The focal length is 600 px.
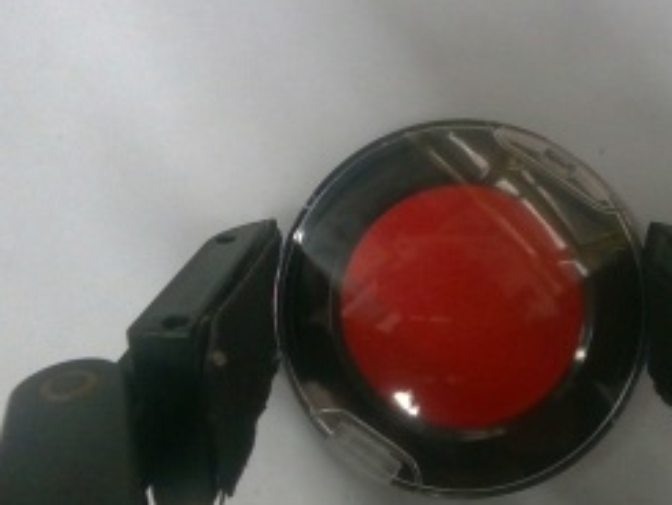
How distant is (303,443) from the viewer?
0.360ft

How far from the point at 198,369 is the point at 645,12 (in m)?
0.10

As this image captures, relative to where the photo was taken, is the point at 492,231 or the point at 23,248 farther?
the point at 23,248

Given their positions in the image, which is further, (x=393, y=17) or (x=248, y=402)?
(x=393, y=17)

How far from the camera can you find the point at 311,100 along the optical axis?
0.11 m

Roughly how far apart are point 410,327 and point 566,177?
0.105ft

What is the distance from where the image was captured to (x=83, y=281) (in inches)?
4.50

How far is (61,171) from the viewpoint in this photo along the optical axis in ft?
0.38

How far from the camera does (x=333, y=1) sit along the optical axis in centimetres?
10.9

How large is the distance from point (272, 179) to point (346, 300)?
0.04 metres

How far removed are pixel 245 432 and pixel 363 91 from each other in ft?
0.20

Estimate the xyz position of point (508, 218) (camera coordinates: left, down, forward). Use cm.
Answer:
(-2.4, -0.5, 8.2)

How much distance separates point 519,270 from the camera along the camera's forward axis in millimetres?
81

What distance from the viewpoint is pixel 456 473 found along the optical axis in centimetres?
8.5

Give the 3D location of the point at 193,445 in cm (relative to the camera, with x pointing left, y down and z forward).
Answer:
(1.6, 2.2, 7.0)

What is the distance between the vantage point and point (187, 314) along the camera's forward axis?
2.76 inches

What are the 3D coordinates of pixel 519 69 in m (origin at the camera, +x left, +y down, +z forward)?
(-0.034, -0.034, 0.105)

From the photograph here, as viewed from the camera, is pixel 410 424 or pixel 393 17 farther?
pixel 393 17

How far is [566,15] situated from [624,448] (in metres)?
0.08

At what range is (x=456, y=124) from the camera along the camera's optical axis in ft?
0.28

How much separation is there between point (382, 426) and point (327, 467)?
2.8 cm
